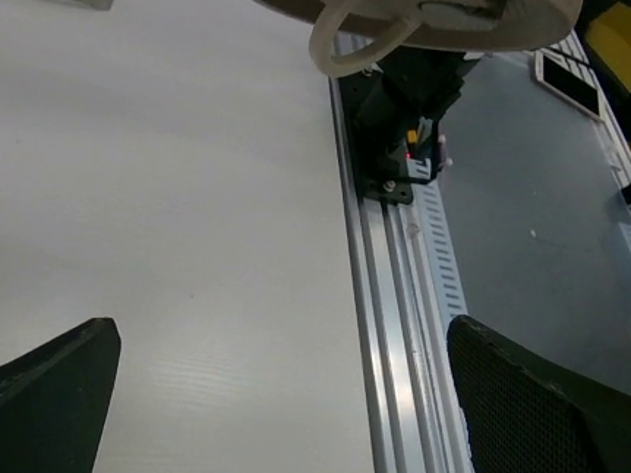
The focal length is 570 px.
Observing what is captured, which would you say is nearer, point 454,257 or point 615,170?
point 454,257

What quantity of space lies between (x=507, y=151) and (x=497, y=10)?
2.143ft

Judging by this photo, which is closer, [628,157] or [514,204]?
[514,204]

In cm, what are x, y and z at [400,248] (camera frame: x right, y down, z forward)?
(8.6, 1.3, 59.7)

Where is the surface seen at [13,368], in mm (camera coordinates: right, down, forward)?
(-56, 25, 101)

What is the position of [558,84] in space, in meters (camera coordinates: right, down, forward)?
(0.402, -0.252, 0.987)

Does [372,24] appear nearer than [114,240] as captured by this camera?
Yes

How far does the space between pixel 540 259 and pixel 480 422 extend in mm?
634

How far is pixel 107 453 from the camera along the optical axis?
14.04 inches

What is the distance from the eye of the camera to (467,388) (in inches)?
5.27

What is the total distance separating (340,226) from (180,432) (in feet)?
0.860

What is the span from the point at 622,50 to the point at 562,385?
255.1 centimetres

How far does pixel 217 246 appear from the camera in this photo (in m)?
0.483

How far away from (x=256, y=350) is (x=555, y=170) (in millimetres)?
582

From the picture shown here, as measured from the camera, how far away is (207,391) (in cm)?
41.3

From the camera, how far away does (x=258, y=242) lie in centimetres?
50.8

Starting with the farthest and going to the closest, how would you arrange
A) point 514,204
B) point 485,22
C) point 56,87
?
point 514,204 > point 56,87 > point 485,22

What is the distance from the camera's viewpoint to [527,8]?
17.5 cm

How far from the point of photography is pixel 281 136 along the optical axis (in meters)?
0.593

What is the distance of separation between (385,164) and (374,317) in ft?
0.589

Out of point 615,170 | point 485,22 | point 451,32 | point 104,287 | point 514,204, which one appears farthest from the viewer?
point 615,170

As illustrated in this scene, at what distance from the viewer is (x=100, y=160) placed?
0.466m

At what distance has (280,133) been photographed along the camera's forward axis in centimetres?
59.4
